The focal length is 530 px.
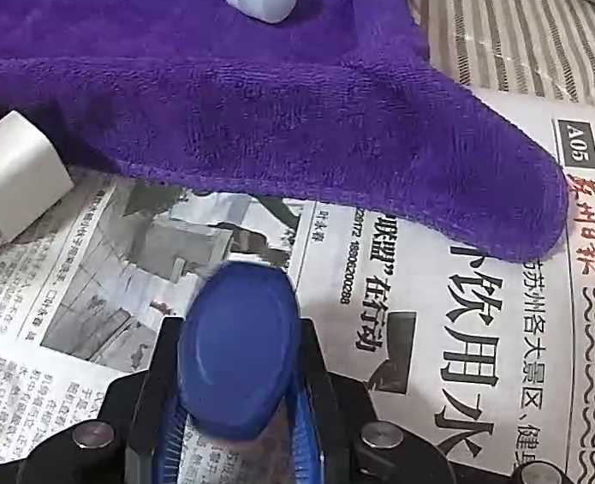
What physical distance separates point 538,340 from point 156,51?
0.551 feet

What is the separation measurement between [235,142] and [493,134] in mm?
71

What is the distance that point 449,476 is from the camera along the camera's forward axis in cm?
7.0

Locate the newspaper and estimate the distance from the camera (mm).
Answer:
[484,303], 135 mm

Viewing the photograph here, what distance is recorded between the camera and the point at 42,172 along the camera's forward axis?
0.141m

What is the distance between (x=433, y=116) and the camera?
0.128 m

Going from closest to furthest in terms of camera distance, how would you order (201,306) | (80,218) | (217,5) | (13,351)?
(201,306) < (13,351) < (80,218) < (217,5)

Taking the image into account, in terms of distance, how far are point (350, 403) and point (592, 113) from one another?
144 mm

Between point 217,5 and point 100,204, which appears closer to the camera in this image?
point 100,204

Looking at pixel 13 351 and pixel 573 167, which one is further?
pixel 573 167

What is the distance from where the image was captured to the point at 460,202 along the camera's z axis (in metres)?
0.138

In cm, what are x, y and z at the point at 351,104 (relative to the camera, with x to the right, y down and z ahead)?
(1.4, -3.5, 13.2)

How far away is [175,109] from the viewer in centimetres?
14.0

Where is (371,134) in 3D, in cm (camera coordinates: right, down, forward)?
(2.0, -2.8, 13.6)

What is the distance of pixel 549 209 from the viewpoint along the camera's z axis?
132 millimetres

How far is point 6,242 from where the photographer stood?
14.8 cm

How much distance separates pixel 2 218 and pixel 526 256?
15.0 cm

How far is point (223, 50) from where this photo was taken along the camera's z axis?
190 millimetres
